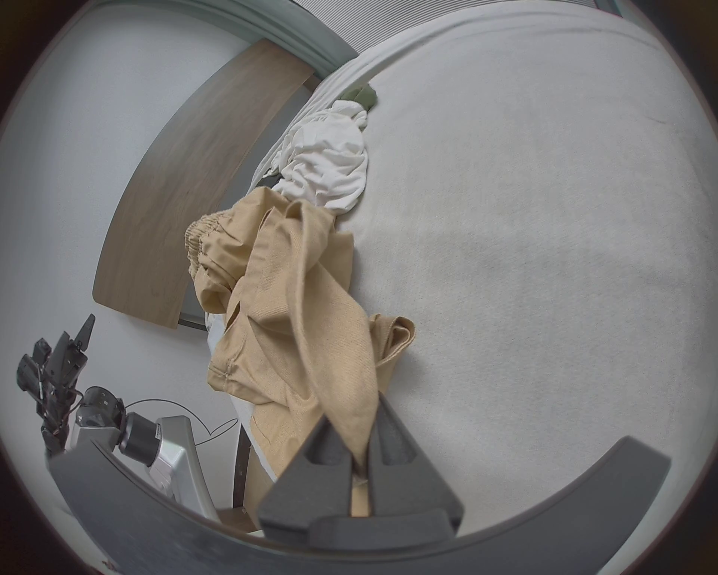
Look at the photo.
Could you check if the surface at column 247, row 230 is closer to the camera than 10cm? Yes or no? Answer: No
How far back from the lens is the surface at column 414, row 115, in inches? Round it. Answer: 7in
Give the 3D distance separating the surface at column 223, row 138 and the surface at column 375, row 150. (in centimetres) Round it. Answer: 83cm
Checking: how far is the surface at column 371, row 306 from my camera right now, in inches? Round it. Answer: 6in
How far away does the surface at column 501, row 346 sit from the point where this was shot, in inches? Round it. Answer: 3in
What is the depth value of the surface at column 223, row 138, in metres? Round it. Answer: 0.58m
